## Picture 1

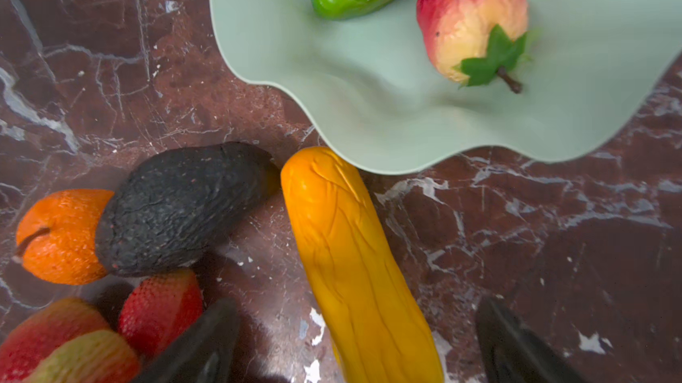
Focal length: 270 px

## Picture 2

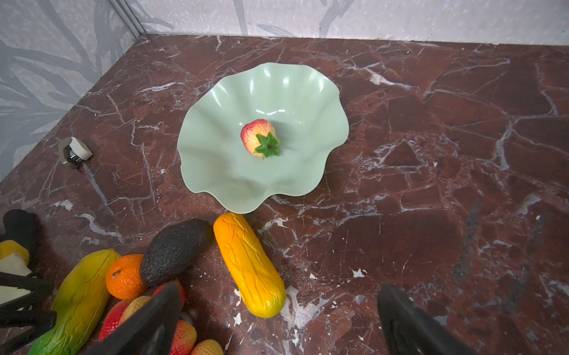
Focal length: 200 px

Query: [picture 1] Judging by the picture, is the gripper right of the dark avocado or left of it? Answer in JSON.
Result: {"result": "right"}
